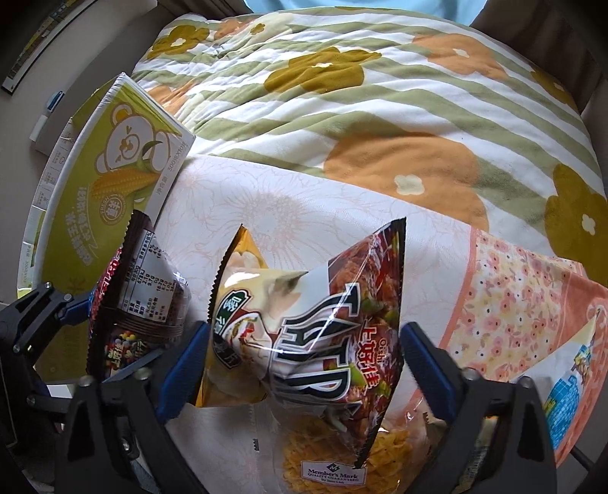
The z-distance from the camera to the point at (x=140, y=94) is 4.6 in.
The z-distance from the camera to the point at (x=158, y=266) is 3.9 in.
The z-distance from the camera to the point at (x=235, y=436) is 5.2 in.
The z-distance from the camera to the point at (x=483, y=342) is 4.0 in.
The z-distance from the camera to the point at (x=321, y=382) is 2.7 in.
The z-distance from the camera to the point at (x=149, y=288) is 3.7 in.
